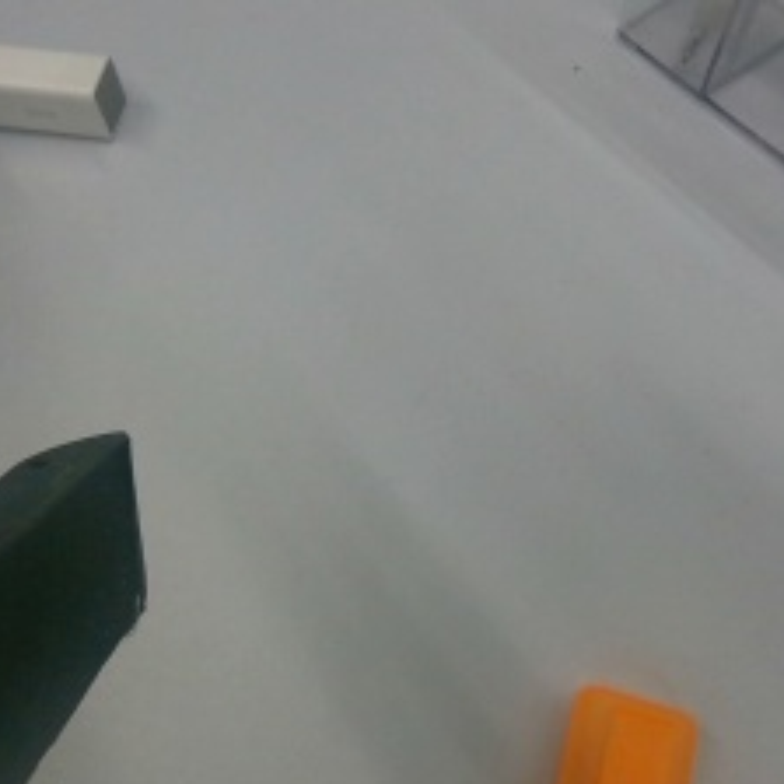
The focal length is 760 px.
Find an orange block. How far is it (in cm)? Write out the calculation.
Pixel: (621, 768)
Edges: (559, 759), (690, 781)
Span in the image = √((690 − 559)² + (781 − 759)²) = 133 px
True span ≈ 2.6 cm
Depth = focal length × true span ÷ span in the image = 760 × 2.6 ÷ 133 = 14.9 cm
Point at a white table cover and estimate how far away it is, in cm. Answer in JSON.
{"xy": [376, 351], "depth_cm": 21.7}
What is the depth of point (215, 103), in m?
0.26
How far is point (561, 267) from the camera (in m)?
0.23
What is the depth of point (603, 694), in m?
0.16
